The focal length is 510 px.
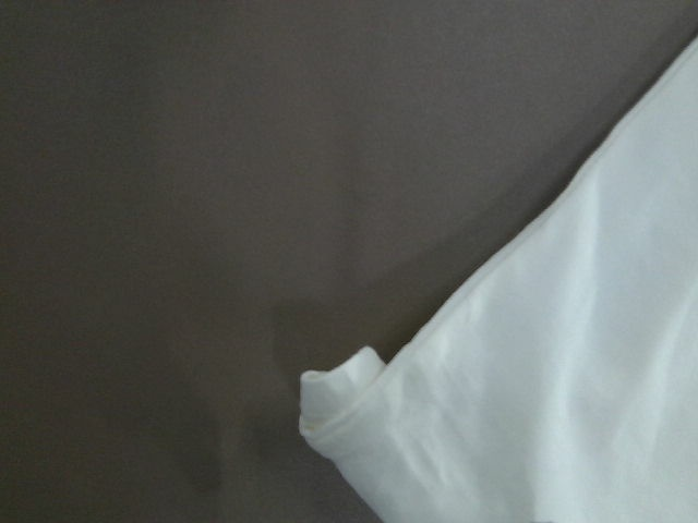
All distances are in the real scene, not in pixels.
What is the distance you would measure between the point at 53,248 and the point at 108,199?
22 mm

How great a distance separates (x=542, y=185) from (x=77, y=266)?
0.154 meters

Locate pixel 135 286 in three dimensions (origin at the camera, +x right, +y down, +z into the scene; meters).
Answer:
(-0.067, 0.007, 0.159)

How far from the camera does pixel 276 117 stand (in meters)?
0.165

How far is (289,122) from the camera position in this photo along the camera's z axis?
16.5 centimetres

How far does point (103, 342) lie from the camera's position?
0.518ft

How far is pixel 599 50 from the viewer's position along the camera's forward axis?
0.584 ft

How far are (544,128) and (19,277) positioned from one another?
0.583ft

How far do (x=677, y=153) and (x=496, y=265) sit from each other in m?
0.079

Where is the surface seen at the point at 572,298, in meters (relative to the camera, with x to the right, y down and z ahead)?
(0.073, 0.011, 0.167)

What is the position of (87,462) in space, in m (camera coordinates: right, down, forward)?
(-0.081, 0.062, 0.157)

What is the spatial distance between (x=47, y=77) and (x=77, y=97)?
1.1 centimetres

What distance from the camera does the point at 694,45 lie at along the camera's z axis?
0.589 feet

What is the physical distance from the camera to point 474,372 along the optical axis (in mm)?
160

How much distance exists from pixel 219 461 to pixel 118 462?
31 mm

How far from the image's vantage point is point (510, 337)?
6.38 inches

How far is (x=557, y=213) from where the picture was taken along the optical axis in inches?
6.71

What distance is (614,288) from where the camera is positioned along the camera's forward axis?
6.76 inches
